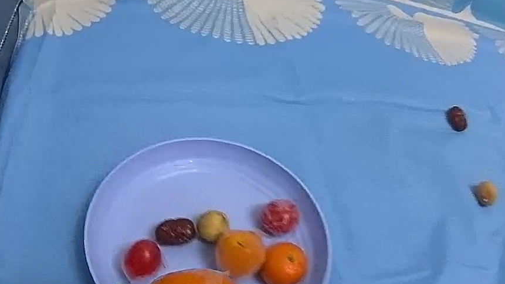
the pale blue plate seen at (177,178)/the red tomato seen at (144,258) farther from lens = The pale blue plate
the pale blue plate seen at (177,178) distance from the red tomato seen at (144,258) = 96 mm
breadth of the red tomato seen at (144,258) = 29 mm
